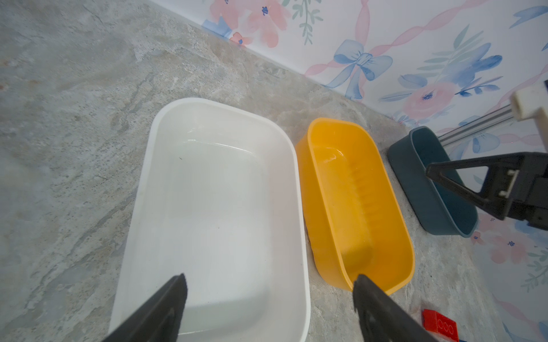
Relative to my fingers, the white plastic tub at pixel x=217, y=227 is on my left.
The yellow tub at pixel x=358, y=234 lies to the gripper's right.
In the pointing direction, the distance still to close between the jaws and the white plastic tub at pixel x=217, y=227 is 123 mm.
Ignoring sideways offset, the yellow tub at pixel x=358, y=234 is ahead of the fingertips along the gripper's axis by 196 mm.
